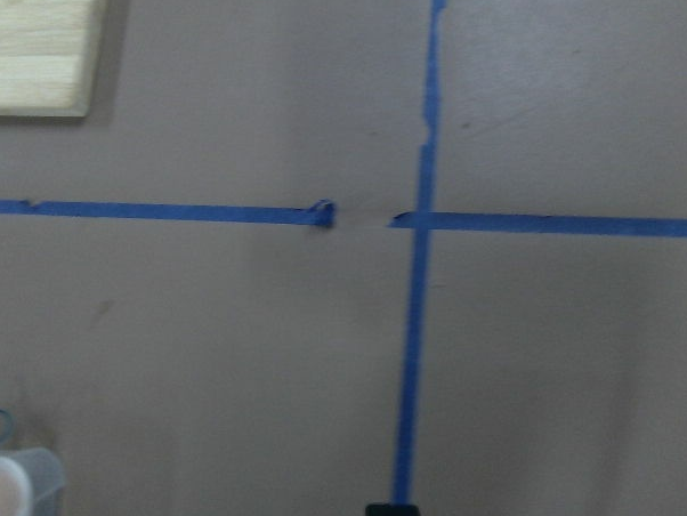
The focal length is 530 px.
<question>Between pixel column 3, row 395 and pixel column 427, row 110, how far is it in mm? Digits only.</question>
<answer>330</answer>
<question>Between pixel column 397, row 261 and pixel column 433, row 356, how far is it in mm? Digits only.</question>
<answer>58</answer>
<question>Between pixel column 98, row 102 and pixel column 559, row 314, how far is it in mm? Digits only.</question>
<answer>325</answer>
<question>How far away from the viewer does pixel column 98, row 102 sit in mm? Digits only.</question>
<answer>360</answer>
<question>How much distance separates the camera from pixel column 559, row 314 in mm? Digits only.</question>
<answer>292</answer>
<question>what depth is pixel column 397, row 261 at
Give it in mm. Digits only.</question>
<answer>311</answer>
